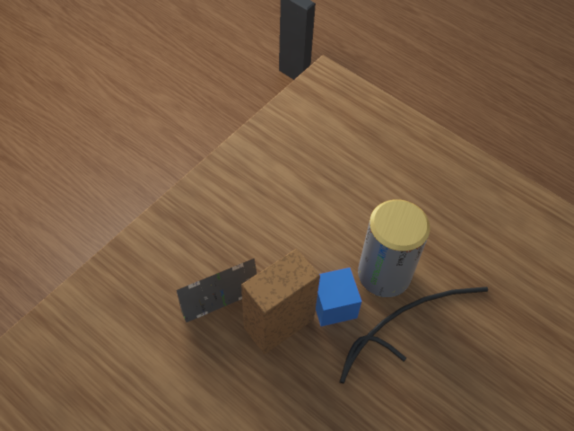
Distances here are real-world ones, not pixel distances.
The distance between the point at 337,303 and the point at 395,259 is 0.085 meters.
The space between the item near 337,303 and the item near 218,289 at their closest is 0.061 meters.
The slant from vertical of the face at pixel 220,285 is 15 degrees.
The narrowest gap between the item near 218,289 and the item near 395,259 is 0.122 meters.
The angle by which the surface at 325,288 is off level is 0 degrees.
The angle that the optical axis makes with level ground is 57 degrees.
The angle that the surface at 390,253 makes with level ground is 89 degrees.
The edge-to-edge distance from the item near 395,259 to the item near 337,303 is 0.017 meters.
